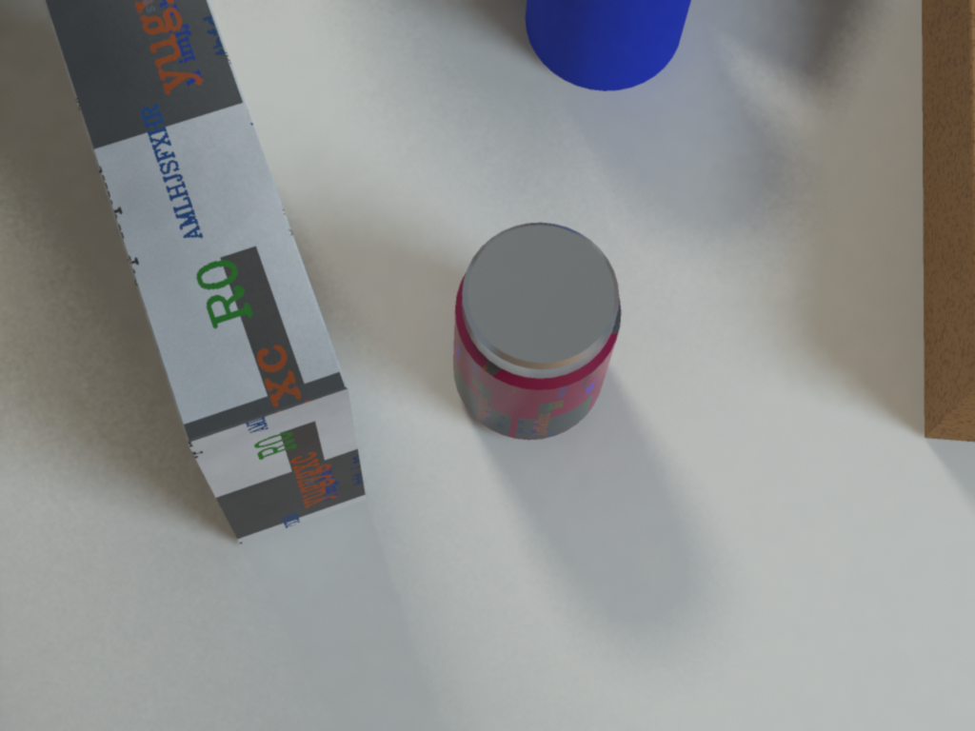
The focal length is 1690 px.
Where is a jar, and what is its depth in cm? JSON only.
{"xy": [534, 330], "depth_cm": 64.8}
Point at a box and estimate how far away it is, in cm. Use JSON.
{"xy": [212, 260], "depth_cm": 58.5}
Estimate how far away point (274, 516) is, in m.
0.695
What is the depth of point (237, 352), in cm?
57.5
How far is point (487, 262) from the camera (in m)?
0.657
